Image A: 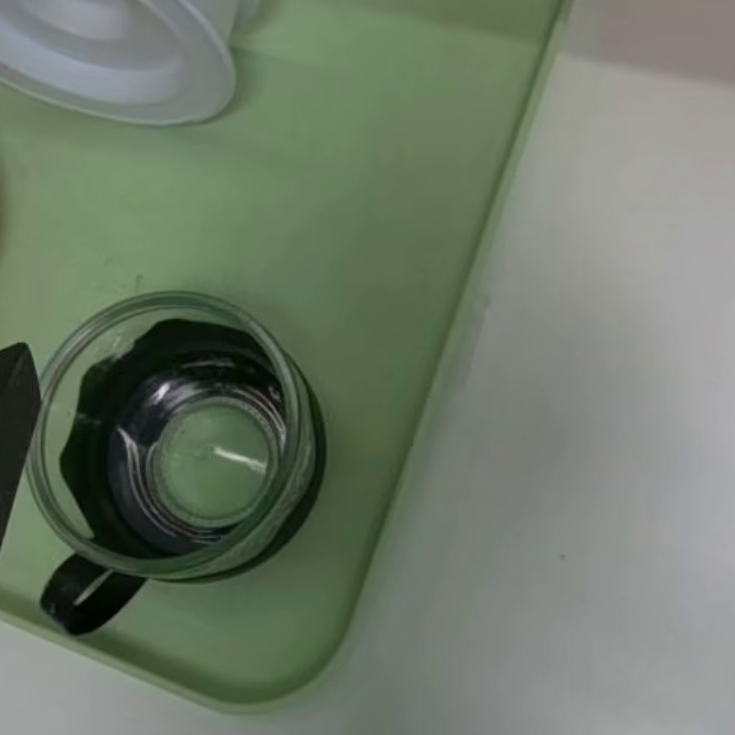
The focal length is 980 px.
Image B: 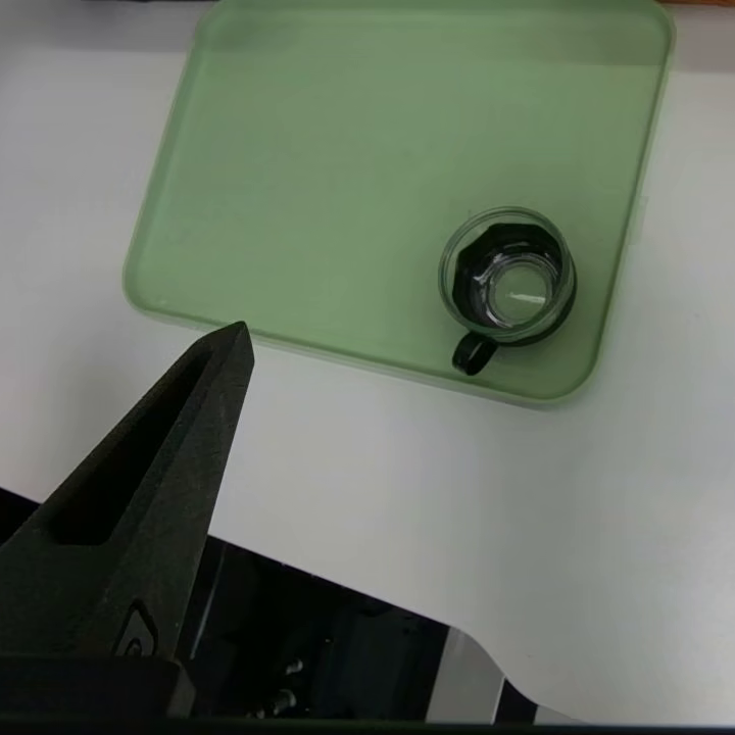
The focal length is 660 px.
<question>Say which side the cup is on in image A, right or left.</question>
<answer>left</answer>
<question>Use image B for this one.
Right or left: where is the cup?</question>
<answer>right</answer>
